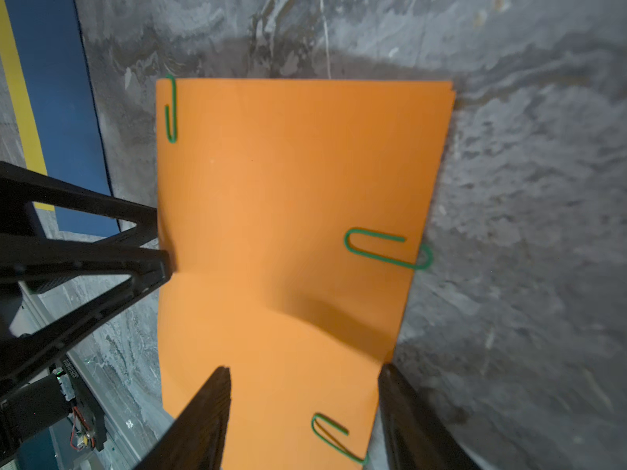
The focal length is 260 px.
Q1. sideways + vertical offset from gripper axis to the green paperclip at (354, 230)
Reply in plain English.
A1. The gripper should go 1.5 cm to the right and 4.9 cm up.

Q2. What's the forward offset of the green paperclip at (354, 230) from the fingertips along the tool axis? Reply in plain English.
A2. About 1.6 cm.

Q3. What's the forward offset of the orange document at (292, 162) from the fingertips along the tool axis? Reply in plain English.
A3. About 3.4 cm.

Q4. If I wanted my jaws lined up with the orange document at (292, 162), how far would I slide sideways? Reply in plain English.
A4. Looks like 0.6 cm to the left.

